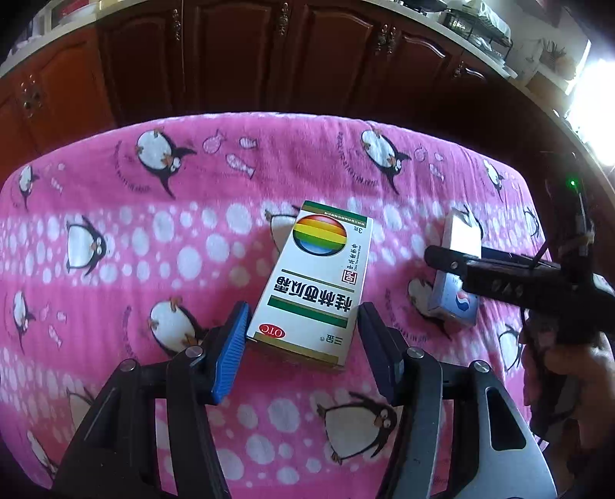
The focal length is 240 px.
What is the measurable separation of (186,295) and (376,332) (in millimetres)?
123

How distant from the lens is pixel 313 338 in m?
0.099

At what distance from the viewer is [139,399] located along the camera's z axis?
48 mm

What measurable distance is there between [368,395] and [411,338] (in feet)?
0.182

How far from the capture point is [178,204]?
166 mm

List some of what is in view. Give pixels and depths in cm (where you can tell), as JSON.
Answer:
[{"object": "pink penguin cloth", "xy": [153, 238], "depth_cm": 15.7}, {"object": "cluttered counter", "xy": [480, 27]}]

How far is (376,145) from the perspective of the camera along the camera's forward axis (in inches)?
7.58

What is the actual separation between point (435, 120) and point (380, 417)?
1.430m

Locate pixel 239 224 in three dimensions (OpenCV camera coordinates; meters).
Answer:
(-0.049, -0.020, 0.175)

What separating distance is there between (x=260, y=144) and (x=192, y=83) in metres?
0.938

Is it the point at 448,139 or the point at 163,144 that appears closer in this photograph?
the point at 163,144

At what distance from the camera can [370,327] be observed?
9.3cm

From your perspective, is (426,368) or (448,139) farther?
(448,139)

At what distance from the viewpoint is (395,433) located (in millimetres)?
119

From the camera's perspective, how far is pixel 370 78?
82.5 cm

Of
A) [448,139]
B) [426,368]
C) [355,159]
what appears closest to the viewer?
[426,368]

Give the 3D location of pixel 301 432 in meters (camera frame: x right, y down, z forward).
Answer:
(-0.002, 0.113, 0.116)

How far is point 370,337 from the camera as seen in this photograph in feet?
0.302
